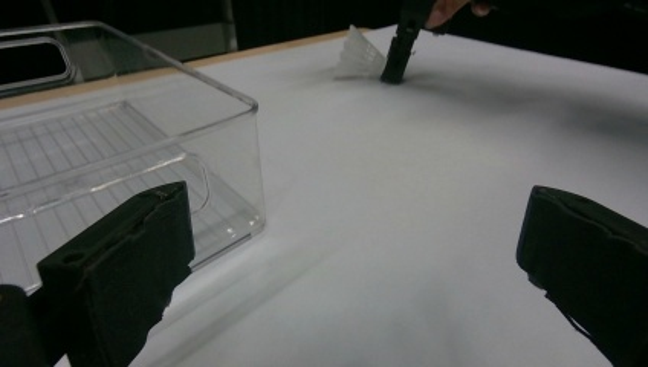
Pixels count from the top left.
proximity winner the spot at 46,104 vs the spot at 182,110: the spot at 182,110
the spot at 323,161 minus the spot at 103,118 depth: -2 inches
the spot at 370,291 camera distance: 7 inches
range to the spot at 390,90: 15 inches
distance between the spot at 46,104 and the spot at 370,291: 15 inches
